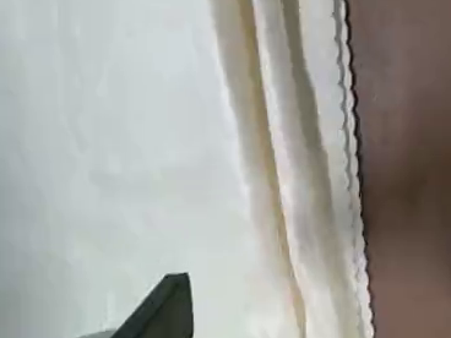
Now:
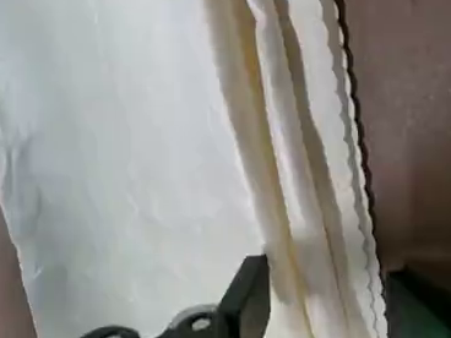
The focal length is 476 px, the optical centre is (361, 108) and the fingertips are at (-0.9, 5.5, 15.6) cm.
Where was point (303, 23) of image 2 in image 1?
out of view
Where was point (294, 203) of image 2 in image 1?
[282, 151]
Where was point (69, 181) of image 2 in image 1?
out of view
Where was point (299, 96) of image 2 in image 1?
[293, 43]
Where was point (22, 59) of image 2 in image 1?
out of view
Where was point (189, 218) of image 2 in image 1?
[152, 170]
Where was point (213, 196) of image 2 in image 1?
[186, 144]
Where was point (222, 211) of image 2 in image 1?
[196, 157]
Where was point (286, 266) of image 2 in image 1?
[269, 214]
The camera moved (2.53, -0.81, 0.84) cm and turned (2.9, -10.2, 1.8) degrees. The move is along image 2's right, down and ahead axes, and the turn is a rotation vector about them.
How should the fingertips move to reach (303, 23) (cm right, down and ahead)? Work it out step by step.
Same point in image 1: out of view, so can't triangulate
Depth ≈ 14.0 cm
Right of the camera = (x − centre x) × depth / focal length = (303 − 361) × 14.0 / 476 = -1.7 cm
Down from the camera = (y − centre y) × depth / focal length = (23 − 108) × 14.0 / 476 = -2.5 cm
Offset = (right, down, depth) − fingertips = (-1.7, -2.5, 14.0) − (-0.9, 5.5, 15.6) = (-0.8, -8.0, -1.6) cm
Between the fingers? no
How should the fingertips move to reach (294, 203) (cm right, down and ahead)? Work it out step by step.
Same point in image 1: (282, 151)
Lens distortion: small
With the camera's turn undone = (282, 151) rotated by (-2.9, 10.2, -1.8) degrees = (369, 176)
Disparity in x = 369 − 294 = 75 px
Pixels from centre = 369 − 361 = 8 px
Depth = (focal length × move right − pixels from centre × move ahead) / disparity = (476 × 2.53 − 8 × 0.84) / 75 = (1204.28 − 6.72) / 75 = 1197.56 / 75 = 16.0 cm
Right of the camera = (x − centre x) × depth / focal length = (294 − 361) × 16.0 / 476 = -2.3 cm
Down from the camera = (y − centre y) × depth / focal length = (203 − 108) × 16.0 / 476 = 3.2 cm
Offset = (right, down, depth) − fingertips = (-2.3, 3.2, 16.0) − (-0.9, 5.5, 15.6) = (-1.4, -2.3, 0.4) cm
Between the fingers? no
